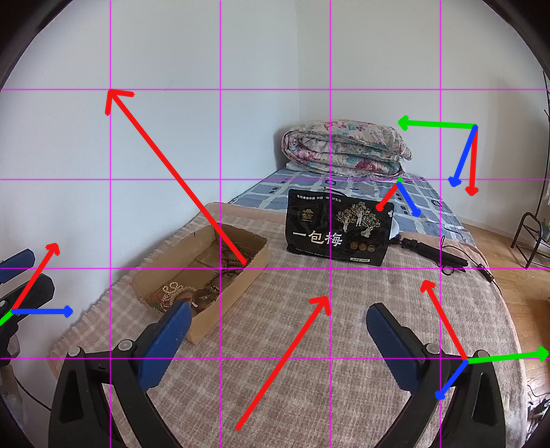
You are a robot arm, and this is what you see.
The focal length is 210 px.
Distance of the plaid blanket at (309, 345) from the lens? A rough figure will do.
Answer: 12 inches
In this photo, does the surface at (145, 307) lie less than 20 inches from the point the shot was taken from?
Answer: yep
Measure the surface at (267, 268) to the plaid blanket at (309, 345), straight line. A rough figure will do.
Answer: 8 inches
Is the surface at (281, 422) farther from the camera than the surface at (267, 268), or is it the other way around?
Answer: the surface at (267, 268)
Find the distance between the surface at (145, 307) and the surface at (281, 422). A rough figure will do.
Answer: 13 inches
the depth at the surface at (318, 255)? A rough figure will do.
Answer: 19 inches
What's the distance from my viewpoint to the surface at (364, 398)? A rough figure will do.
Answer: 8 inches
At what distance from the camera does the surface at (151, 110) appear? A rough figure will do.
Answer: 15 inches
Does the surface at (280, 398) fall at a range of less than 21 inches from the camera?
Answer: yep
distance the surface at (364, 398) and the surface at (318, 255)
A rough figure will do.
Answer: 13 inches
